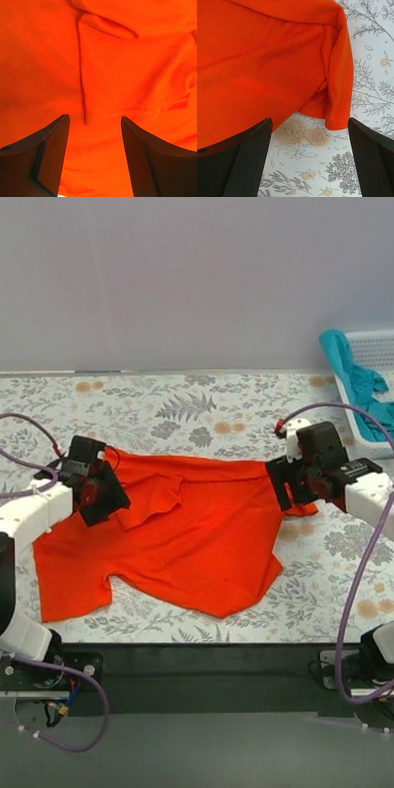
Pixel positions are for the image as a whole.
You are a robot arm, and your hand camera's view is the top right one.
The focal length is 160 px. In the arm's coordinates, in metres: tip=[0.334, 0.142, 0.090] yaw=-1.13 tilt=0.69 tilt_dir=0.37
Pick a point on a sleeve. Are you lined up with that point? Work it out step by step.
Sleeve: pixel (338, 82)
Spot straight below the gripper: (307, 107)
Error right in the picture ≈ 0.035 m
Error up in the picture ≈ 0.032 m
Picture right, in the arm's axes = (cos(yaw), sin(yaw)) = (cos(-1.13), sin(-1.13)) = (0.427, -0.904)
Picture up, in the arm's axes = (-sin(yaw), cos(yaw)) = (0.904, 0.427)
Move = error right × picture right + error up × picture up = 0.035 × (0.427, -0.904) + 0.032 × (0.904, 0.427) = (0.044, -0.018) m
New position = tip + move = (0.334, 0.142) + (0.044, -0.018) = (0.378, 0.124) m
Distance to move = √(0.044² + (-0.018)²) = 0.048 m
Lined up (within 0.02 m)? 0.048 ≥ 0.02, so no
